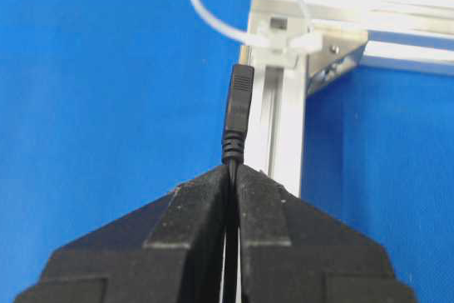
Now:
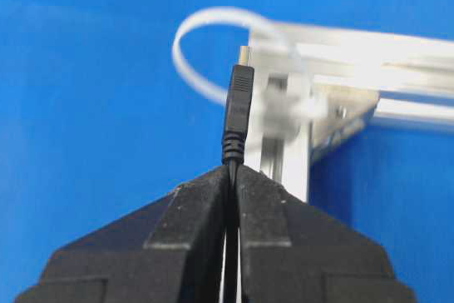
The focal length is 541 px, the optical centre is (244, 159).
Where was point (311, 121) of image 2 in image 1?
[308, 54]
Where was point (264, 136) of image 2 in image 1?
[267, 66]
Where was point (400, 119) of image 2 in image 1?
[387, 61]
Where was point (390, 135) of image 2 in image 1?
[379, 76]
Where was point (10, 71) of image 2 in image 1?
[40, 15]
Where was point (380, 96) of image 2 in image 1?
[368, 37]
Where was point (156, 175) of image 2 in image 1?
[171, 105]
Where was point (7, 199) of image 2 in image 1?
[41, 123]
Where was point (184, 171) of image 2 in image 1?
[195, 102]
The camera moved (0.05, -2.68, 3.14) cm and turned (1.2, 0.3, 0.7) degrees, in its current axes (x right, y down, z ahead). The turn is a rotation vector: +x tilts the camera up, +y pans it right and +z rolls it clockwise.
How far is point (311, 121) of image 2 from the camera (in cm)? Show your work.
Same point in image 1: (308, 54)
Lens distortion: small
Without the rotation = (308, 54) rotated by (-1.2, -0.3, -0.7) degrees = (304, 65)
Parallax in y = 65 - 121 = -56 px
Pixels from centre = 65 - 159 = -94 px
Depth = (focal length · move down - pixels from centre · move ahead) / parallax = (541 · (-2.68) - (-94) · 3.14) / (-56) = (-1449.88 - (-295.16)) / (-56) = -1154.72 / (-56) = 20.6 cm
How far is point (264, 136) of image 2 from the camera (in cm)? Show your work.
Same point in image 1: (267, 66)
Lens distortion: small
Without the rotation = (267, 66) rotated by (-1.2, -0.3, -0.7) degrees = (263, 77)
Parallax in y = 77 - 136 = -59 px
Pixels from centre = 77 - 159 = -82 px
Depth = (focal length · move down - pixels from centre · move ahead) / parallax = (541 · (-2.68) - (-82) · 3.14) / (-59) = (-1449.88 - (-257.48)) / (-59) = -1192.4 / (-59) = 20.2 cm
